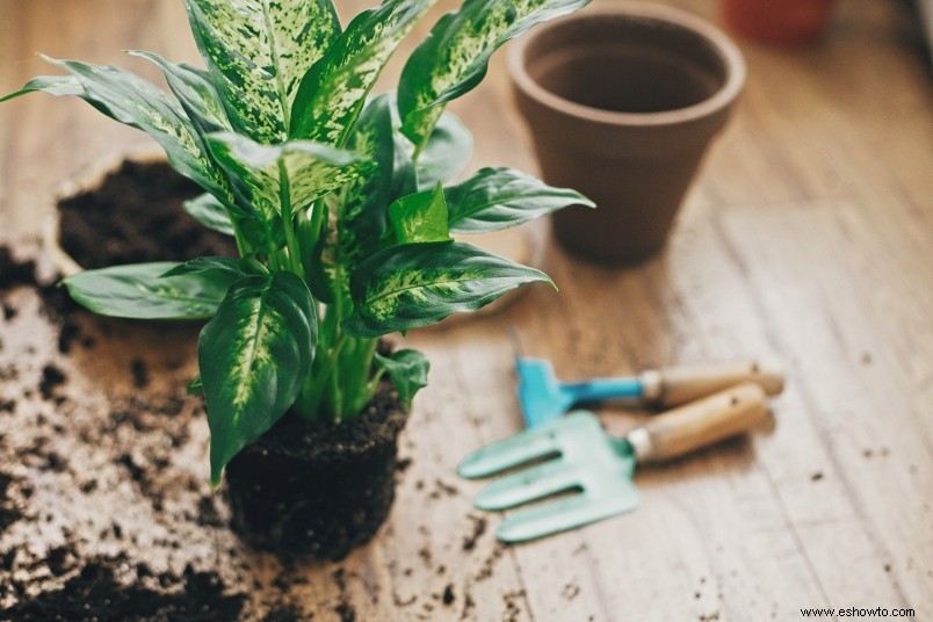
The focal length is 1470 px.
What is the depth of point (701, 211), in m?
1.234
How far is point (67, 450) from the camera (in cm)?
101.3
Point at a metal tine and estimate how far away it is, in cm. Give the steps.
Position in the image: (565, 514)
Edges: (496, 533), (637, 494)
Apparent size = sqrt((637 - 496)**2 + (533 - 494)**2) = 146 px
True size ~ 9.8 cm
Depth = focal length * true size / apparent size = 1470 * 9.8 / 146 = 98.7 cm
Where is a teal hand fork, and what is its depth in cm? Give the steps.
Position in the image: (597, 461)
Edges: (474, 503), (764, 403)
Apparent size = sqrt((764 - 474)**2 + (503 - 403)**2) = 307 px
True size ~ 21.0 cm
Depth = focal length * true size / apparent size = 1470 * 21.0 / 307 = 100.6 cm
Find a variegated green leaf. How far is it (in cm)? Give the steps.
Position in the image: (255, 360)
Edges: (214, 483), (286, 272)
Apparent size = sqrt((286 - 214)**2 + (483 - 272)**2) = 223 px
True size ~ 11.8 cm
Depth = focal length * true size / apparent size = 1470 * 11.8 / 223 = 77.8 cm
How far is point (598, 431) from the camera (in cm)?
102.6
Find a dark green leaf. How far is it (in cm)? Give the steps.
Position in the image: (137, 115)
Edges: (44, 57), (225, 180)
Apparent size = sqrt((225 - 44)**2 + (180 - 57)**2) = 219 px
True size ~ 11.5 cm
Depth = focal length * true size / apparent size = 1470 * 11.5 / 219 = 77.2 cm
